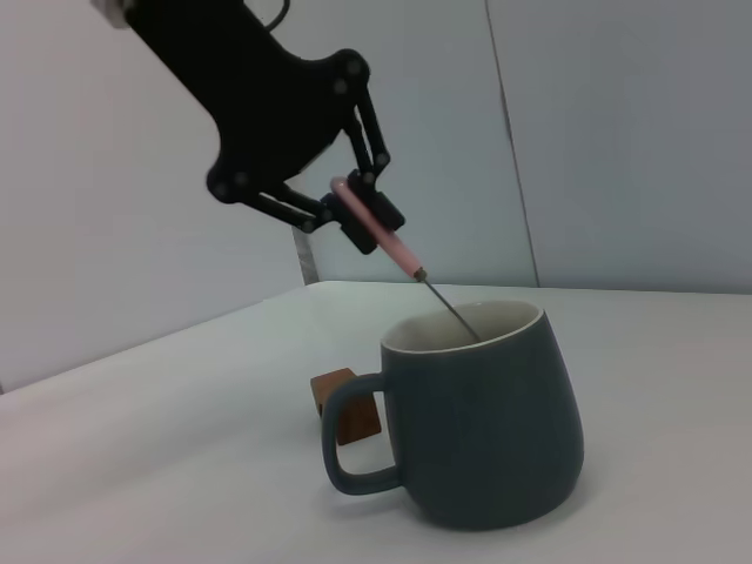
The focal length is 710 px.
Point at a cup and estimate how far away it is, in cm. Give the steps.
Position in the image: (484, 416)
Opposite edges: (324, 455), (574, 395)
Apparent size = sqrt((574 - 324)**2 + (455 - 395)**2) = 257 px
Physical size ~ 12.2 cm
Distance from the camera = focal length * physical size / apparent size = 710 * 12.2 / 257 = 33.7 cm
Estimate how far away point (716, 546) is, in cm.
28.3
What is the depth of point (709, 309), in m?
0.550
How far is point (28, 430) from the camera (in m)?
0.639
